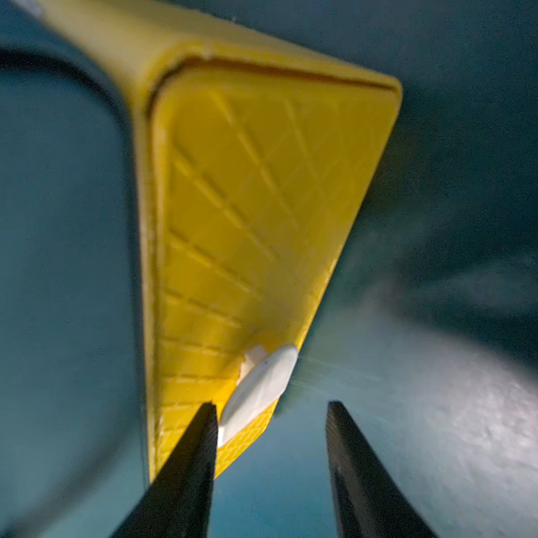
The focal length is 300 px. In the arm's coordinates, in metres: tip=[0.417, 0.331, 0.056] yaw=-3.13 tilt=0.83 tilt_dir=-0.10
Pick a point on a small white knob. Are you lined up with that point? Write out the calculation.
Small white knob: pixel (262, 391)
Spot straight below the gripper: (352, 370)
Offset right in the picture ≈ -0.013 m
Offset up in the picture ≈ 0.004 m
Picture right, in the arm's axes = (cos(yaw), sin(yaw)) = (cos(-3.13), sin(-3.13)) = (-1.000, -0.012)
Picture up, in the arm's axes = (-sin(yaw), cos(yaw)) = (0.012, -1.000)
Move = offset right * picture right + offset up * picture up = -0.013 * (-1.000, -0.012) + 0.004 * (0.012, -1.000) = (0.013, -0.004) m
Goal = tip + move = (0.417, 0.331) + (0.013, -0.004) = (0.430, 0.327) m
Distance to move = sqrt(0.013^2 + (-0.004)^2) = 0.014 m
Lined up (within 0.02 m)? 0.014 < 0.02, so yes
